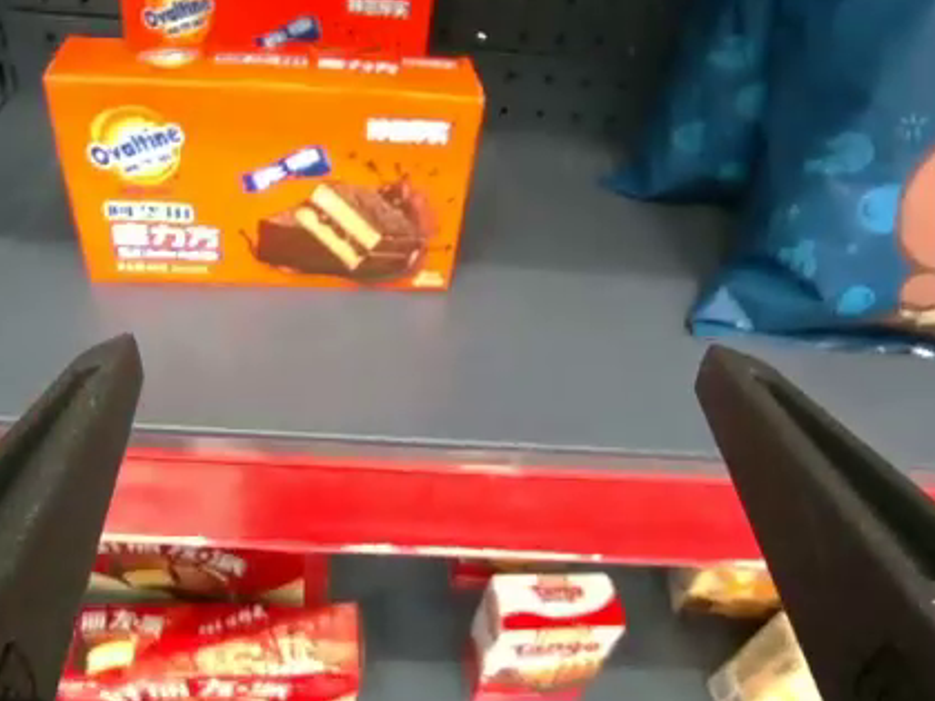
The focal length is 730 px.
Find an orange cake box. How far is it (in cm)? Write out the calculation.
Location: (266, 170)
Endpoints: (61, 159), (471, 168)
Apparent size = sqrt((471 - 61)**2 + (168 - 159)**2) = 410 px
True size ~ 18.1 cm
Depth = focal length * true size / apparent size = 730 * 18.1 / 410 = 32.2 cm
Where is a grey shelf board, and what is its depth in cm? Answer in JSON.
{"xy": [542, 359], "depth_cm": 34.2}
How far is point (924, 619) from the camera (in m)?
0.07
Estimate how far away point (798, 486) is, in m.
0.09
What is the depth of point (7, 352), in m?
0.31
